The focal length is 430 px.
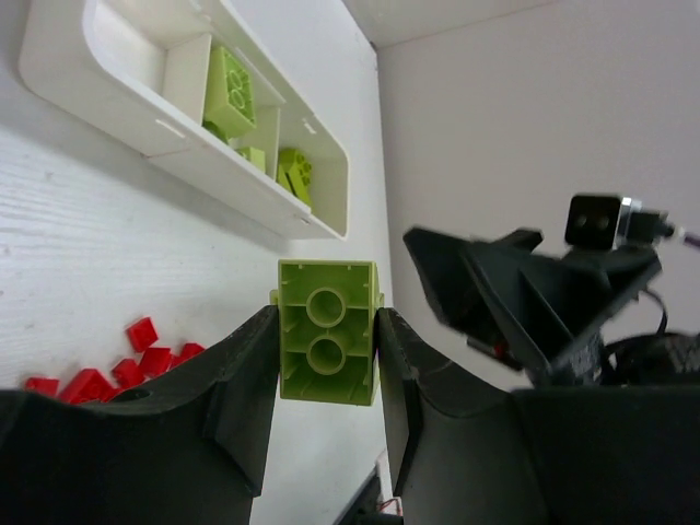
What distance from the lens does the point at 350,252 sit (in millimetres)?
592

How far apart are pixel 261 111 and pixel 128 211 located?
0.487 feet

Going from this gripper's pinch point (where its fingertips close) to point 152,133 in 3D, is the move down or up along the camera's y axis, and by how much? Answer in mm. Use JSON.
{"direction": "up", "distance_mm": 90}

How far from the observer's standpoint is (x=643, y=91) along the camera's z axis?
0.667 m

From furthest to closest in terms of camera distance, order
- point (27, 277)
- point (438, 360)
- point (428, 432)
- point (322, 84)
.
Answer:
point (322, 84)
point (27, 277)
point (438, 360)
point (428, 432)

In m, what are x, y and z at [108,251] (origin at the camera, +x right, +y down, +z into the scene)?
(-0.138, -0.010, 0.241)

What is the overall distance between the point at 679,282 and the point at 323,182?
1.917 ft

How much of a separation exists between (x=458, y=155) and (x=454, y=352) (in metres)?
0.357

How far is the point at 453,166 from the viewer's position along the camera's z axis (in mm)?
777

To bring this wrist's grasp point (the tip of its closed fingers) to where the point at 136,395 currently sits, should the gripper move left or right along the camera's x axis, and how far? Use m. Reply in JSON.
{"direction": "left", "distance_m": 0.031}

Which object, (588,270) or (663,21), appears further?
(663,21)

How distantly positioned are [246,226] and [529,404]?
35.1 centimetres

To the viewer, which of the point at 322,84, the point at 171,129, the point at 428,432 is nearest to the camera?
the point at 428,432

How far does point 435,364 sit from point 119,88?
0.598 feet

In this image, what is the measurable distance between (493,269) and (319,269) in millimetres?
121

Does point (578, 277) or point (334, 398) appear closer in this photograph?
point (334, 398)

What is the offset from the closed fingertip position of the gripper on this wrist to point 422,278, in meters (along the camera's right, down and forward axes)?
(0.053, -0.010, 0.138)

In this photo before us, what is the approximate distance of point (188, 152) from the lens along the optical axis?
25.0cm

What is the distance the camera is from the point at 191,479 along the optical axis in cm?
6.2

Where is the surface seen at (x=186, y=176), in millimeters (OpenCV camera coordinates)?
(-112, -62, 287)

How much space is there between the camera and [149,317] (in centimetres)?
25.9

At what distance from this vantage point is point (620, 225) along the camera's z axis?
0.284 m

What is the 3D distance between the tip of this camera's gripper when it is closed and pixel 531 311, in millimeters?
134

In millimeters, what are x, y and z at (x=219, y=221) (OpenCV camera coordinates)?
(-104, -37, 334)

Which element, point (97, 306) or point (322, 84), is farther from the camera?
point (322, 84)

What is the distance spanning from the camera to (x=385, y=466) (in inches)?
26.37

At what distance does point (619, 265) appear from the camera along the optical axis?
24.4cm
